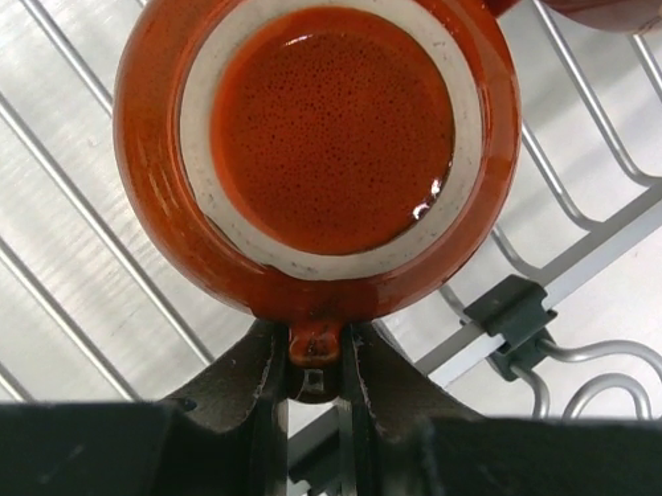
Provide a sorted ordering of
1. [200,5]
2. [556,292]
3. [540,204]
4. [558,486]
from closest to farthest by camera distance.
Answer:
[558,486], [200,5], [556,292], [540,204]

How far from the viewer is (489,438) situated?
0.034 meters

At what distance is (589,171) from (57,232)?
0.204 m

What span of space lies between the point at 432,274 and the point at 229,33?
0.054 meters

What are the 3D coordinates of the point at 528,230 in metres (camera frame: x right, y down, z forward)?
(0.080, -0.007, 0.209)

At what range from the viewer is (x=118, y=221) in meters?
0.182

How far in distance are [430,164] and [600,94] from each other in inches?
6.15

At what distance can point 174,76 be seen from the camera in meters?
0.081

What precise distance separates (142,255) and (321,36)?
0.129 meters

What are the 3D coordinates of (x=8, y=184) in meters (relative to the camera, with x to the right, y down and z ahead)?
(-0.110, -0.022, 0.175)

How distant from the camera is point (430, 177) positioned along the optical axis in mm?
86

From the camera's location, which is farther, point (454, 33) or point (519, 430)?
point (454, 33)

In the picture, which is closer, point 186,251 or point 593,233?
point 186,251

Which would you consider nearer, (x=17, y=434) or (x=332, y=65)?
(x=17, y=434)

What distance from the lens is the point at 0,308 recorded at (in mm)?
182

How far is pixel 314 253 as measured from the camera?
87 mm

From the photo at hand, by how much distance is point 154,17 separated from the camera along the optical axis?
0.274 feet

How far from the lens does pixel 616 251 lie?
142 millimetres

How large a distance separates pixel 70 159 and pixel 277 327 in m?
0.112

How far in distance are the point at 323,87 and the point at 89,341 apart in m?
0.150

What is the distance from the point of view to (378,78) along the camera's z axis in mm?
83

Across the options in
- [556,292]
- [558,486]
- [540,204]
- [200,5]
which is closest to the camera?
[558,486]

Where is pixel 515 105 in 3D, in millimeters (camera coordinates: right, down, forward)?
(34, -26, 94)
